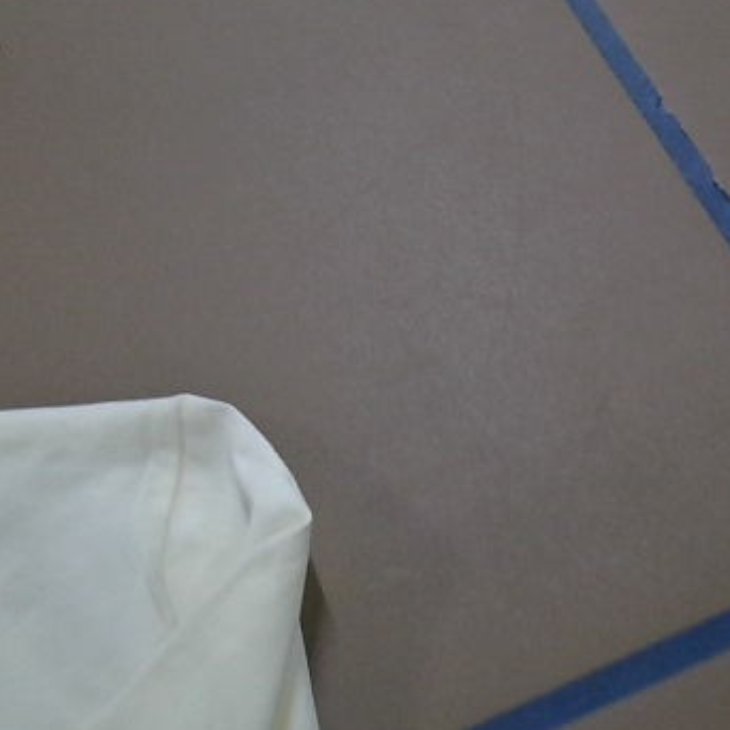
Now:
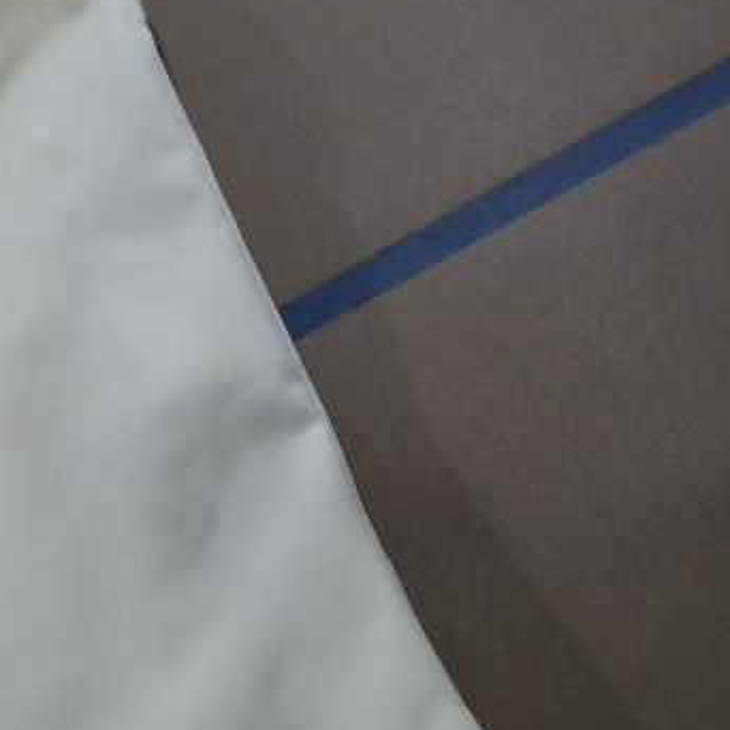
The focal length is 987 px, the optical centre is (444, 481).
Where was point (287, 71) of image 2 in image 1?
[426, 520]
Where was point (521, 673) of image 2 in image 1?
out of view
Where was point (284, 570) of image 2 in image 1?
out of view
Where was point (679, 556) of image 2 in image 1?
out of view
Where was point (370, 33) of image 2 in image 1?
[500, 497]
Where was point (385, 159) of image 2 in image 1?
[513, 619]
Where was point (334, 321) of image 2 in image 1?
out of view
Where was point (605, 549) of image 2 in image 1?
out of view
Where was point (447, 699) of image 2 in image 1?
out of view
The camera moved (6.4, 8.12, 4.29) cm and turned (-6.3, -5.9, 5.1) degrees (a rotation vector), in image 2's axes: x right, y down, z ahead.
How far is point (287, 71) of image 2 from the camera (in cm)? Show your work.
In image 1: (426, 520)
Lens distortion: small
With the camera's turn undone = (426, 520) rotated by (6.3, 5.9, -5.1) degrees = (527, 408)
Disparity in y = 408 - 71 = 337 px
Pixels from centre = 408 - 481 = -73 px
Depth = (focal length × move down - pixels from centre × move ahead) / disparity = (987 × 8.12 - (-73) × 4.29) / 337 = (8014.44 - (-313.17)) / 337 = 8327.61 / 337 = 24.7 cm
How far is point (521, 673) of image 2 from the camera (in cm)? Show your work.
In image 1: out of view, so can't triangulate
Estimated depth ≈ 19.1 cm
